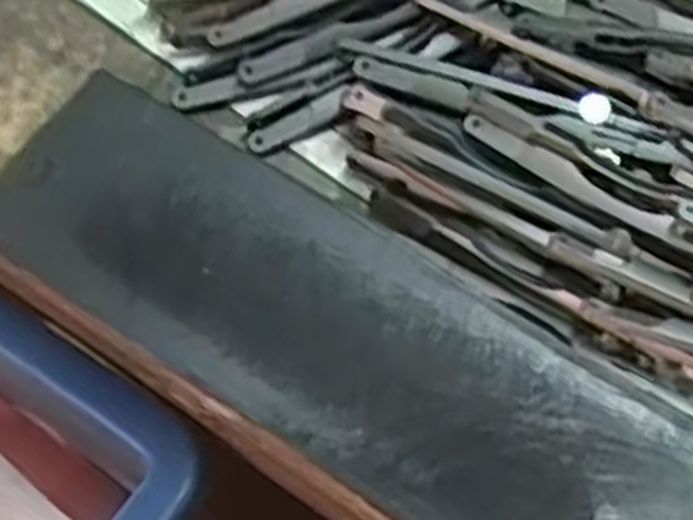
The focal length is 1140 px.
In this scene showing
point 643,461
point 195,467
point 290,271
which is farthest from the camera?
point 195,467

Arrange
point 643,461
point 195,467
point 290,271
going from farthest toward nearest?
point 195,467 > point 290,271 > point 643,461

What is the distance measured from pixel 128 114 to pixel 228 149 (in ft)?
0.10

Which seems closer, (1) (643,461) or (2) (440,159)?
(1) (643,461)

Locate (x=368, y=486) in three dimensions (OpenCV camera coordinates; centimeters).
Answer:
(0.5, 5.3, 26.6)

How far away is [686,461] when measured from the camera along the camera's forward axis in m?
0.26

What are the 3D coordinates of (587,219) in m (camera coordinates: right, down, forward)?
(0.060, -0.010, 0.281)

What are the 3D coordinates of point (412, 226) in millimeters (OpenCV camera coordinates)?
(18, -9, 302)

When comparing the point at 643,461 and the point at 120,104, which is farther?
the point at 120,104

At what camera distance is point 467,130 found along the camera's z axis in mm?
299

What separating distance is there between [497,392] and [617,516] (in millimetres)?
41

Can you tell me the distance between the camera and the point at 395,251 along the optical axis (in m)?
0.29

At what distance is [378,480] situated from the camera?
10.45 inches

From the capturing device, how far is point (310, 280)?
28.9cm

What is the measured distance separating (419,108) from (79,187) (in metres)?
0.09

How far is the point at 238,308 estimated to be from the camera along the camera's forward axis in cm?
28.6

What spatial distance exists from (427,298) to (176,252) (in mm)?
65

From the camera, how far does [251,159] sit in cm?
31.8

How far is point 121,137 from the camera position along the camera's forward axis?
0.32 m

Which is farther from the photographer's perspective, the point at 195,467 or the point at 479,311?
the point at 195,467

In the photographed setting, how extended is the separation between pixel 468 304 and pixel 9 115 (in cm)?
14.6

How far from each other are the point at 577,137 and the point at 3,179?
0.15m

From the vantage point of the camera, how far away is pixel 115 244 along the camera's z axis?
0.30m
